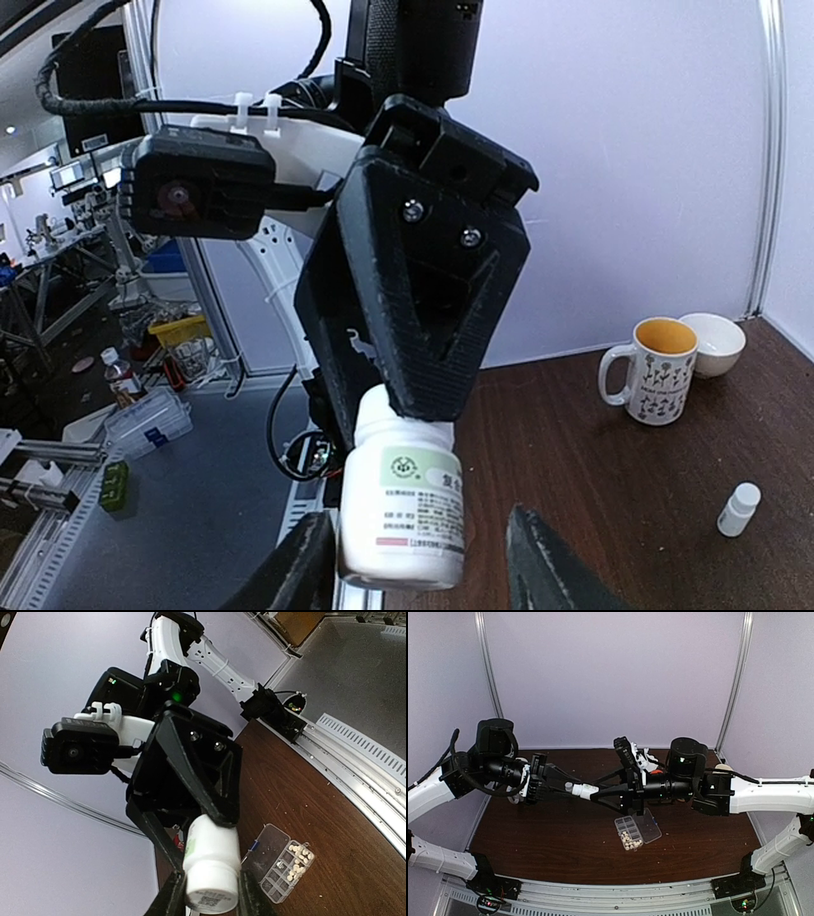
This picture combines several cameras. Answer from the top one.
Where's the tiny white bottle @ [738, 508] relative to you, gripper frame, all three ways?
right by 32.1 cm, down by 22.6 cm, forward by 14.0 cm
